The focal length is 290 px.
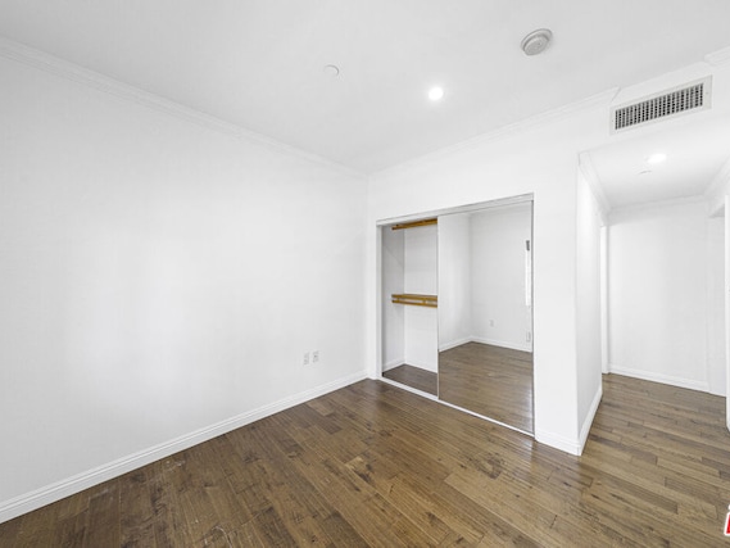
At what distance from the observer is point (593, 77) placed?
186 cm

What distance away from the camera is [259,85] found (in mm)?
2127

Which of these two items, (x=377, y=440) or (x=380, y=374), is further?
(x=380, y=374)

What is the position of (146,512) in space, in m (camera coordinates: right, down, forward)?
(-1.31, 1.44, 1.79)

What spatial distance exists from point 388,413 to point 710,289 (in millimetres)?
3972

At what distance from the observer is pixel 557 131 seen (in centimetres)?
225

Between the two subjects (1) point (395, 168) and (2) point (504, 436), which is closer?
(2) point (504, 436)

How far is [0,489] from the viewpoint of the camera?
175cm

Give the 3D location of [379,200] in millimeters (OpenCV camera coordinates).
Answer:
(202, -966, 3793)

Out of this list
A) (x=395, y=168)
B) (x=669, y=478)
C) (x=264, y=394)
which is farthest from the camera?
(x=395, y=168)

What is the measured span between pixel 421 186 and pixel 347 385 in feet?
8.44

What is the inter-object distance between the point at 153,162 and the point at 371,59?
5.90ft

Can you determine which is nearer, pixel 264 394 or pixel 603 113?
pixel 603 113

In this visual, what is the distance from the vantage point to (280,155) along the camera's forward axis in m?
3.03

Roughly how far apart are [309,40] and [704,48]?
226cm

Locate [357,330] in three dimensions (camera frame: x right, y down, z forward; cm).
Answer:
(-9, 74, 379)

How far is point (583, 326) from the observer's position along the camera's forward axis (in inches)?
92.7

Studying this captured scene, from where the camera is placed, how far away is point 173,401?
2353 mm

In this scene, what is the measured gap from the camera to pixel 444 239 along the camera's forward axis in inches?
128

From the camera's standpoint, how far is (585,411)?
2.42 metres

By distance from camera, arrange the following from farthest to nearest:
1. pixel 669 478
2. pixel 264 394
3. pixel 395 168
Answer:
1. pixel 395 168
2. pixel 264 394
3. pixel 669 478

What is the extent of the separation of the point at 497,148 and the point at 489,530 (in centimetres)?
284

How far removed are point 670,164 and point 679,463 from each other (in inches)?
92.8
